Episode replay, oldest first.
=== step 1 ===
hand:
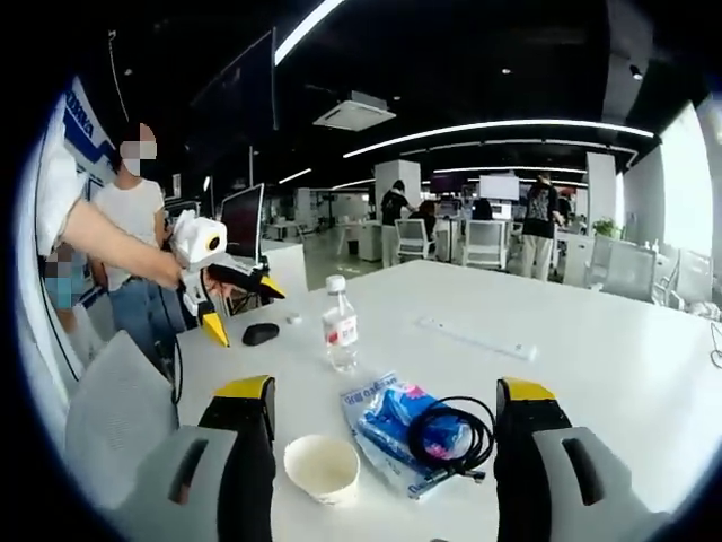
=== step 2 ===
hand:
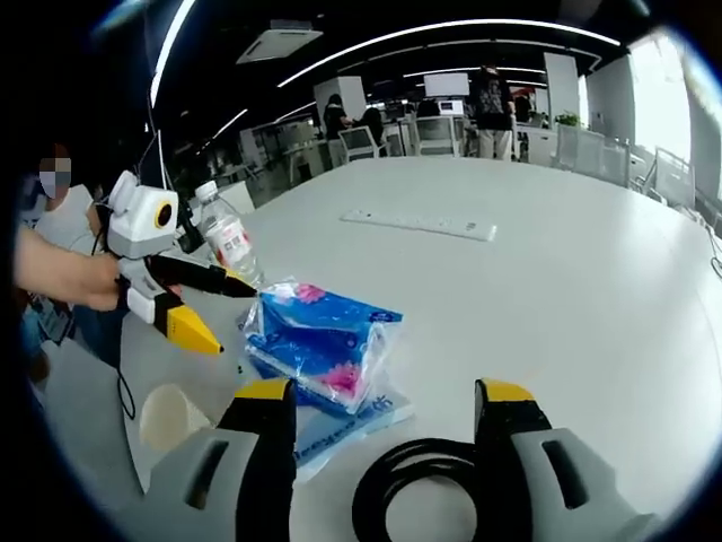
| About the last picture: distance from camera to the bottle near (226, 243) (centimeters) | 26.3 |
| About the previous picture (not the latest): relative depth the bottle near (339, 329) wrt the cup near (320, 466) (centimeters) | 21.9 |
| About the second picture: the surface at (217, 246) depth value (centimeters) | 26.0 |
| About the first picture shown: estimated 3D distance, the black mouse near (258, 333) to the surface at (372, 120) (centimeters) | 355.8 |
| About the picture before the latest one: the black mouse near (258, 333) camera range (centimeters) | 50.7 |
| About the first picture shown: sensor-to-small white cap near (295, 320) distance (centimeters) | 60.9 |
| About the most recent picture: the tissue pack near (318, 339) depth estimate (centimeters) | 18.9 |
